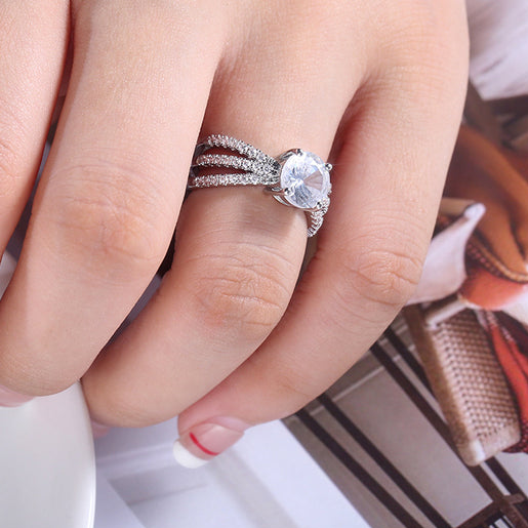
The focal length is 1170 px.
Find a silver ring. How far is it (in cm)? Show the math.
Position in the image: (266, 172)
Opposite edges: (194, 153), (330, 193)
Size in the image = sqrt((330 - 194)^2 + (193 - 153)^2) = 142 px
Real size ≈ 2.0 cm
Distance from the camera = focal length * real size / size in the image = 1170 * 2.0 / 142 = 16.5 cm
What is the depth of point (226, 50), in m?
0.174
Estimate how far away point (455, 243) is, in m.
0.204
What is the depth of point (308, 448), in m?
0.196
